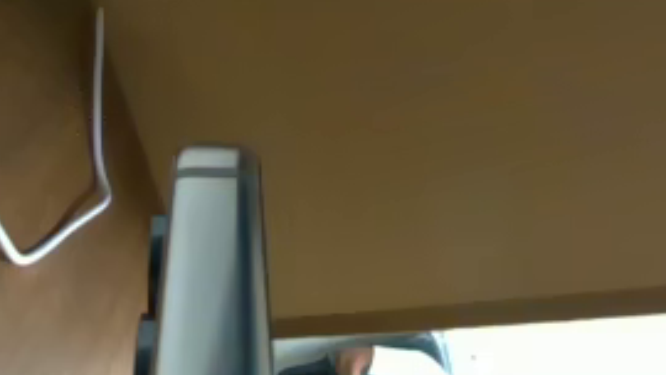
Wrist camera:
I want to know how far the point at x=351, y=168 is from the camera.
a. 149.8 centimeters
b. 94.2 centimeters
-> b. 94.2 centimeters
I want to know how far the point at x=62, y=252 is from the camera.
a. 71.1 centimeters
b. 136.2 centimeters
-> a. 71.1 centimeters
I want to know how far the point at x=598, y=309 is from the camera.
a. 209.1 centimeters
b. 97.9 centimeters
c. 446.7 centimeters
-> b. 97.9 centimeters
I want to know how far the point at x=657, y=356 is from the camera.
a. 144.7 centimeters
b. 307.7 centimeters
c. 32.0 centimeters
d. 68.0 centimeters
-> b. 307.7 centimeters
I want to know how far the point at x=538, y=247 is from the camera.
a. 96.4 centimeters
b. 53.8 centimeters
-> a. 96.4 centimeters
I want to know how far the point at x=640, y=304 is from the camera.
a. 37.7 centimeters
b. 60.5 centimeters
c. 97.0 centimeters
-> c. 97.0 centimeters
